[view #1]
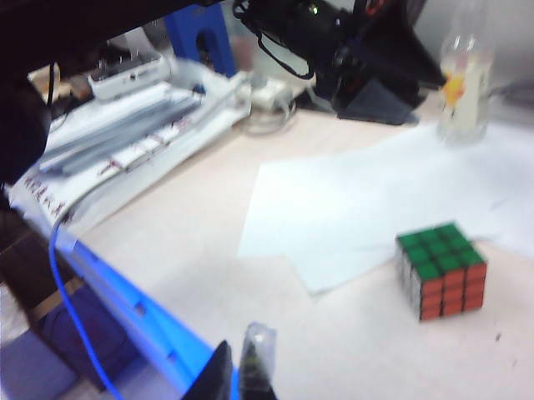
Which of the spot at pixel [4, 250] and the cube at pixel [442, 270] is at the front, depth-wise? cube at pixel [442, 270]
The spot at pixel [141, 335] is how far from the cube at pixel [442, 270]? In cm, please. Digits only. 81.7
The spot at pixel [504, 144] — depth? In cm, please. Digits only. 52.7
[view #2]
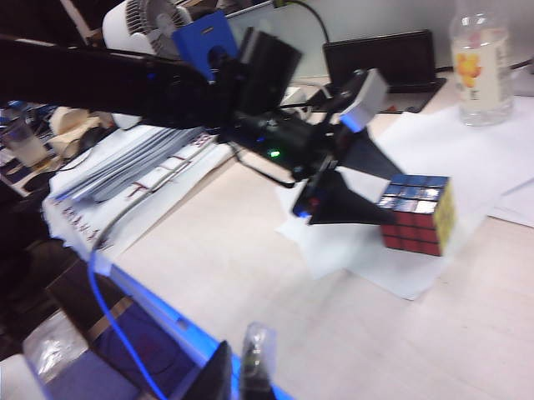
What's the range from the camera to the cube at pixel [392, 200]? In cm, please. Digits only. 38.2
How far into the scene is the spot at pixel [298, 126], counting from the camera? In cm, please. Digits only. 37.7
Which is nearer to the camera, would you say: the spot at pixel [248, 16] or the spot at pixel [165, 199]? spot at pixel [165, 199]
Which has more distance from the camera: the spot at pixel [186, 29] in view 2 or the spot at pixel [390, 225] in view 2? spot at pixel [186, 29] in view 2
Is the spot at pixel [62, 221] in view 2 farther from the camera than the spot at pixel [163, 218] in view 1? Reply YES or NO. YES
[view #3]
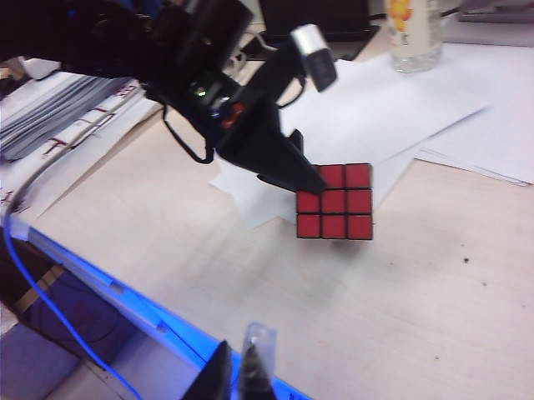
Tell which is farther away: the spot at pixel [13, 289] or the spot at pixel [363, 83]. spot at pixel [13, 289]
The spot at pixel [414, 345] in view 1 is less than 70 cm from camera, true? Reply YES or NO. YES
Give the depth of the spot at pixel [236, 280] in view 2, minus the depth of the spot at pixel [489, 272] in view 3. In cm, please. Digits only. 17.0
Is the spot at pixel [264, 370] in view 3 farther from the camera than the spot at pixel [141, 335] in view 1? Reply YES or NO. NO
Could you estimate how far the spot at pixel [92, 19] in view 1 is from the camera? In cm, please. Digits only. 31.7
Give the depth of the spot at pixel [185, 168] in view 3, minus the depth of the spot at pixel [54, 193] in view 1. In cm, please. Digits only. -15.0
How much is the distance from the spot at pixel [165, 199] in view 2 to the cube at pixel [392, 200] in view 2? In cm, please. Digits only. 42.4
